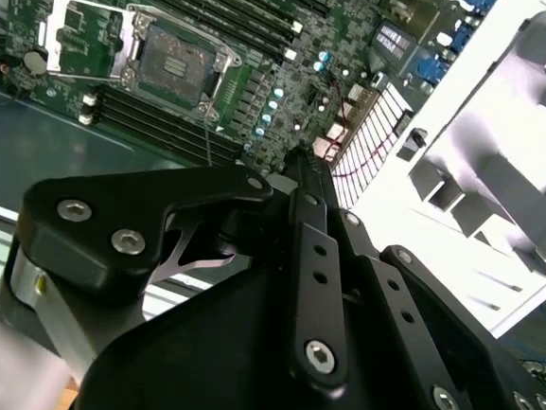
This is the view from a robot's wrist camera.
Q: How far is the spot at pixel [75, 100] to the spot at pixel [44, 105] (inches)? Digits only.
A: 1.3
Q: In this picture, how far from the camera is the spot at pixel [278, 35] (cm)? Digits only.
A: 30.9
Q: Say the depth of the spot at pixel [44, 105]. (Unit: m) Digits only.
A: 0.359
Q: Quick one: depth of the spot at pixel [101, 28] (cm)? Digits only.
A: 31.7
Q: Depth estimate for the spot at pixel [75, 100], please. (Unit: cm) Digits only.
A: 35.3
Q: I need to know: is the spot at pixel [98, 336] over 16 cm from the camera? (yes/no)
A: no
